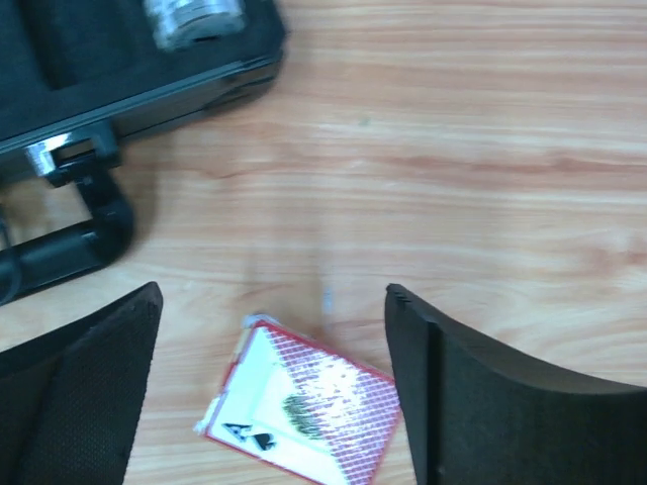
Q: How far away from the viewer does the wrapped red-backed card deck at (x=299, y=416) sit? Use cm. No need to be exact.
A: 22 centimeters.
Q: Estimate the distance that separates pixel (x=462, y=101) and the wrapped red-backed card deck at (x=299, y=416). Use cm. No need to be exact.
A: 20 centimeters.
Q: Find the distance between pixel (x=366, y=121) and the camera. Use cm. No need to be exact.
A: 25 centimeters.
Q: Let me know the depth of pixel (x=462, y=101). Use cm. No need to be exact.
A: 26 centimeters.
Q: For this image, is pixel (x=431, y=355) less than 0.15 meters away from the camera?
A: Yes.
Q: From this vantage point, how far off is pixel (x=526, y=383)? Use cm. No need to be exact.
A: 7 centimeters.
